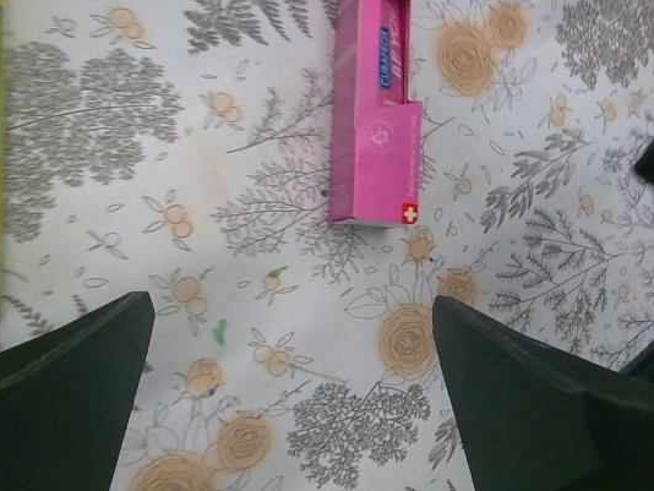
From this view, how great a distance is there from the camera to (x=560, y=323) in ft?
1.049

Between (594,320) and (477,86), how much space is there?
0.573ft

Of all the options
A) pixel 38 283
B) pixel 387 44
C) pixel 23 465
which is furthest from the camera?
pixel 387 44

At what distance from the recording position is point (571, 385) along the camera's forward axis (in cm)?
8.2

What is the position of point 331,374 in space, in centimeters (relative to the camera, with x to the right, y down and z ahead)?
(0.2, 6.9, 25.7)

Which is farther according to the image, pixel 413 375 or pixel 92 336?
pixel 413 375

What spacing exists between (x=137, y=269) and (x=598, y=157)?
305 mm

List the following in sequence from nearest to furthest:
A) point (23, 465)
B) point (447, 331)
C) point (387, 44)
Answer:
1. point (23, 465)
2. point (447, 331)
3. point (387, 44)

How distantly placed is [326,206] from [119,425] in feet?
0.532

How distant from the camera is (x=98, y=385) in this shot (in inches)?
4.25

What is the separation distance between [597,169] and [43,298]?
34.3 cm

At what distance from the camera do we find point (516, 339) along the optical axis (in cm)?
10.8

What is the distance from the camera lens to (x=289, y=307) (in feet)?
0.816

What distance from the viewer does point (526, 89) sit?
12.32 inches

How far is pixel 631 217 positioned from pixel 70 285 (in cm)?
35.8

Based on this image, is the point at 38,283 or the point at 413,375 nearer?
the point at 38,283

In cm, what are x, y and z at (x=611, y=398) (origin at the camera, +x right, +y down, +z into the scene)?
(4.3, 2.3, 7.4)

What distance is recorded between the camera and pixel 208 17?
0.773 ft

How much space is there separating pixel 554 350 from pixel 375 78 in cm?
16.8

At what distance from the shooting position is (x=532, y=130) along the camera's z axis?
12.36 inches

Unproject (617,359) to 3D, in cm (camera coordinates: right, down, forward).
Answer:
(19.9, 7.8, 33.9)

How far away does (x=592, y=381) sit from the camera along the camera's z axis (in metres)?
0.085
